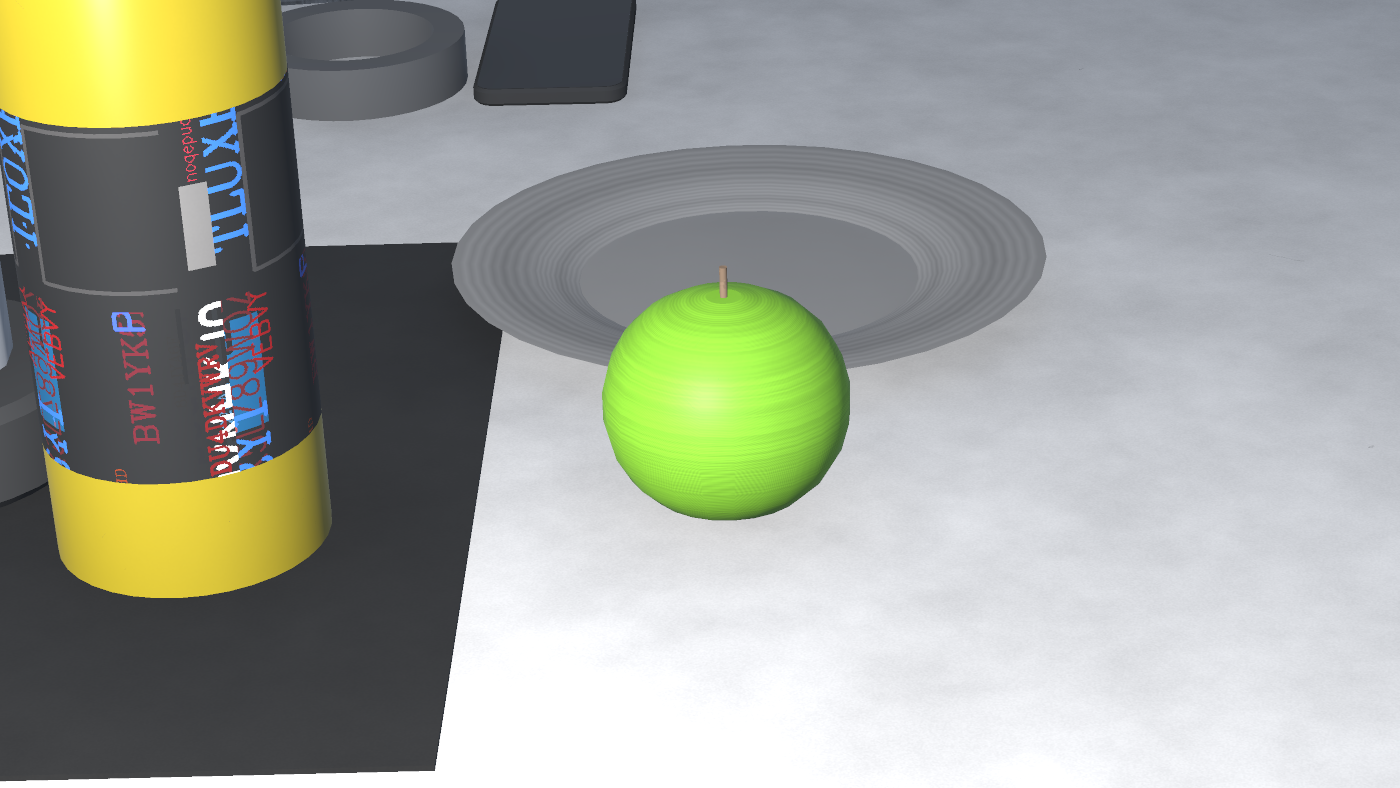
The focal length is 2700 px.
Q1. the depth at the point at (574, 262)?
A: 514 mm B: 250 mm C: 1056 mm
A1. C

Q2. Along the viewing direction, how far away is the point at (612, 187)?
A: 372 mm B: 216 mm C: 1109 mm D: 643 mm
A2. C

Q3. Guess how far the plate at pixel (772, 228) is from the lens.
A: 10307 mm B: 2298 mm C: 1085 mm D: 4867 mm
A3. C

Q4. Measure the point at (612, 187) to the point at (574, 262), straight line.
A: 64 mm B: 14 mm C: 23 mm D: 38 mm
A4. A

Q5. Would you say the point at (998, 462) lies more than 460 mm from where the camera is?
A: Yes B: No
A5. A

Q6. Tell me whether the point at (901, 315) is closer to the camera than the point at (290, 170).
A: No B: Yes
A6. A

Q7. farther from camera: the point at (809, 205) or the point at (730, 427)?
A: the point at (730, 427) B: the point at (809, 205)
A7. B

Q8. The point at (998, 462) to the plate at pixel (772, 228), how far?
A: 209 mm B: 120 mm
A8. A

